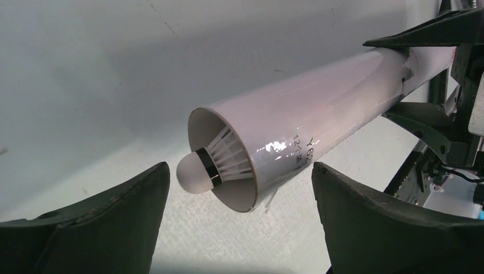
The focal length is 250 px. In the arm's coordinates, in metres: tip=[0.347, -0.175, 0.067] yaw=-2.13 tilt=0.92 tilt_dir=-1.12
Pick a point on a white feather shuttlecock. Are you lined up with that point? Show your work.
White feather shuttlecock: at (200, 171)
Going straight down, the gripper lands at: (240, 167)
Gap right in the picture ≈ -0.026 m
Gap up in the picture ≈ 0.002 m
Picture right, in the arm's axes = (cos(yaw), sin(yaw)) = (cos(-2.13), sin(-2.13)) = (-0.531, -0.848)
Picture up, in the arm's axes = (-sin(yaw), cos(yaw)) = (0.848, -0.531)
Move = gap right · picture right + gap up · picture up = -0.026 · (-0.531, -0.848) + 0.002 · (0.848, -0.531) = (0.016, 0.021) m
Target = tip + move = (0.347, -0.175) + (0.016, 0.021) = (0.363, -0.154) m
Length of the move = √(0.016² + 0.021²) = 0.026 m
Lined up (within 0.02 m)? 0.026 ≥ 0.02, so no
